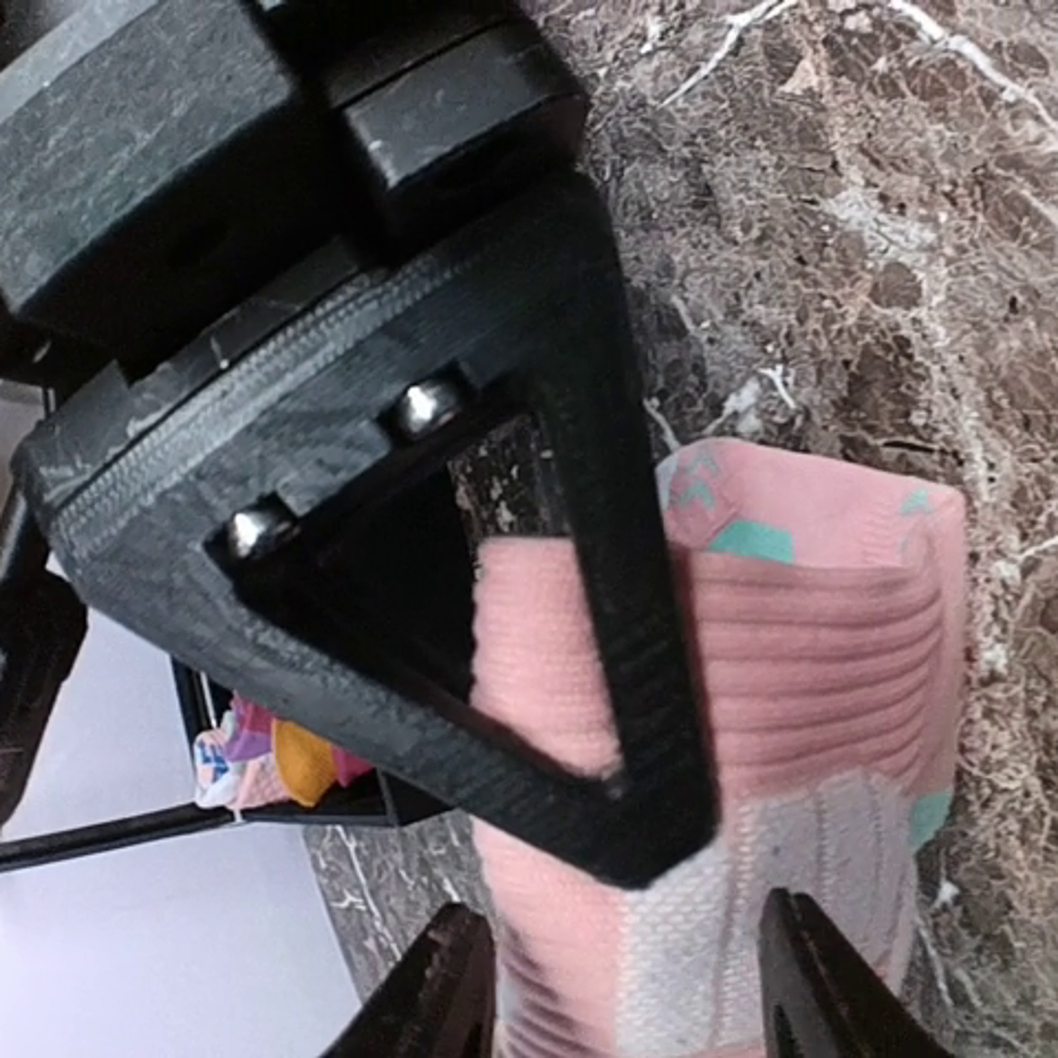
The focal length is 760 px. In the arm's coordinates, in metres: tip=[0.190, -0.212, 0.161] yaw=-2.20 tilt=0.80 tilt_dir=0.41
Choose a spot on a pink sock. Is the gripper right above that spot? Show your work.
Pink sock: at (832, 638)
Spot straight below the gripper: (628, 932)
Error right in the image ≈ 0.015 m
Error up in the image ≈ 0.039 m
Image right, in the arm's axes = (cos(yaw), sin(yaw)) = (cos(-2.20), sin(-2.20)) = (-0.589, -0.808)
Image up, in the arm's axes = (-sin(yaw), cos(yaw)) = (0.808, -0.589)
Move = error right × image right + error up × image up = 0.015 × (-0.589, -0.808) + 0.039 × (0.808, -0.589) = (0.023, -0.035) m
New position = tip + move = (0.190, -0.212) + (0.023, -0.035) = (0.213, -0.247) m
Distance to move = √(0.023² + (-0.035)²) = 0.042 m
Lined up (within 0.02 m)? 0.042 ≥ 0.02, so no
